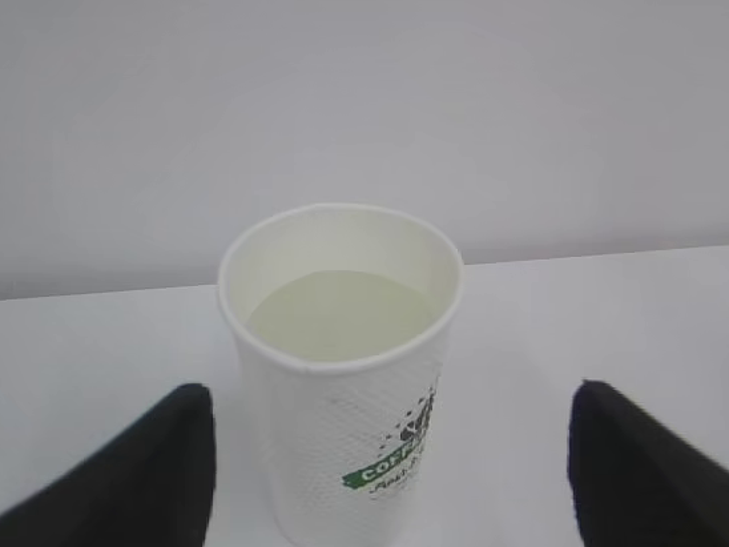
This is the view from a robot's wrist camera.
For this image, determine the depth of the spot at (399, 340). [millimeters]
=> Around 222 millimeters
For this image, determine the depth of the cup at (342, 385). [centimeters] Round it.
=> Around 18 centimeters
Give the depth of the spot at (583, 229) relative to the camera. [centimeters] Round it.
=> Around 44 centimeters
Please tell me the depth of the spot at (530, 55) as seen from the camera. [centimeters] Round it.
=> Around 36 centimeters
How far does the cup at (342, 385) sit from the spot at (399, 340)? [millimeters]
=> Around 45 millimeters
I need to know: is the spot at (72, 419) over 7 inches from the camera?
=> Yes
